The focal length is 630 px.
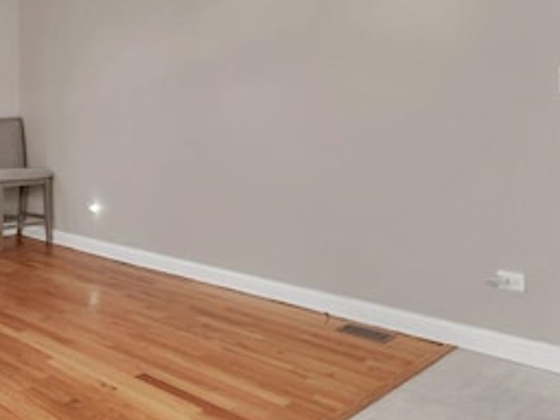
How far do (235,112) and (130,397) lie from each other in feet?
6.58

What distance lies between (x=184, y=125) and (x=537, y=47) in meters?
2.40

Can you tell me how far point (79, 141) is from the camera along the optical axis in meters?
5.23

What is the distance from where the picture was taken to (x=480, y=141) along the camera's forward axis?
318 centimetres

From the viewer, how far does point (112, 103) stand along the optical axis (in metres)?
4.92

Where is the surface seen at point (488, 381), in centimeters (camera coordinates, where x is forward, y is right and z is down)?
(299, 91, 74)

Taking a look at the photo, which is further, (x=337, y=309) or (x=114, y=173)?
(x=114, y=173)

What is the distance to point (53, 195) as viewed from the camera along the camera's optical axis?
18.2 feet

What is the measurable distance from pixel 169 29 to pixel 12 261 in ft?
7.25

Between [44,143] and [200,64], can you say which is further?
[44,143]

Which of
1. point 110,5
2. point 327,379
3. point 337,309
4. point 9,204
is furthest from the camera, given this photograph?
point 9,204

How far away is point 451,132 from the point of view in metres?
3.25

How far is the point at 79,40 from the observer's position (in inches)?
201

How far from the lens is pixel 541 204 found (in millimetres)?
3060

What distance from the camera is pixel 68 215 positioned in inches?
214

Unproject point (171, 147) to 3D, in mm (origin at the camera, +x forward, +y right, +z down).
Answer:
(4539, -805, -471)

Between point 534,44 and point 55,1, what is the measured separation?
4081 mm

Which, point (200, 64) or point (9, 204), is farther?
point (9, 204)

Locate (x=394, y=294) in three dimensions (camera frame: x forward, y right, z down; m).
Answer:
(3.58, 0.61, 0.44)

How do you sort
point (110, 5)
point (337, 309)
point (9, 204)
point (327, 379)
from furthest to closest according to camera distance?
point (9, 204)
point (110, 5)
point (337, 309)
point (327, 379)

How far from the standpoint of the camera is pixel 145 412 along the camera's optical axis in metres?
2.64

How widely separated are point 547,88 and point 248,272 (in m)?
2.15

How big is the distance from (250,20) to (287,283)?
169cm
